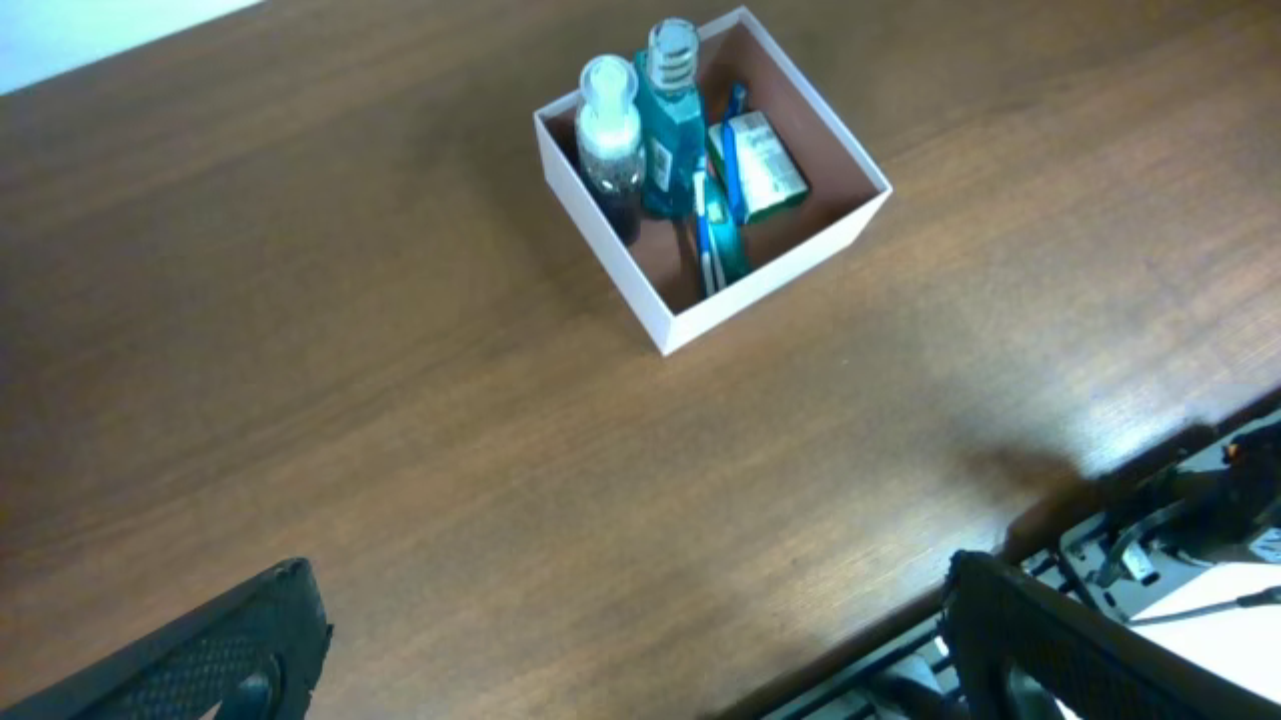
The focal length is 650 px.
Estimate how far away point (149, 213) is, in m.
0.547
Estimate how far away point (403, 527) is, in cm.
48.4
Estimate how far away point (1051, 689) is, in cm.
7.3
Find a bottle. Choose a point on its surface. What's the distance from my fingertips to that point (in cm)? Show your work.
Where the fingertips would meet: at (636, 590), depth ≈ 9.5 cm
Bottle: at (669, 101), depth ≈ 42.9 cm
Forward = object depth − fingertip depth = 42.9 − 9.5 = 33.4 cm
Right of the fingertips ≈ 1.9 cm
Down from the fingertips ≈ -20.6 cm
Straight-line distance = √(forward² + right² + down²) = √(33.4² + 1.9² + (-20.6)²) = 39.3 cm
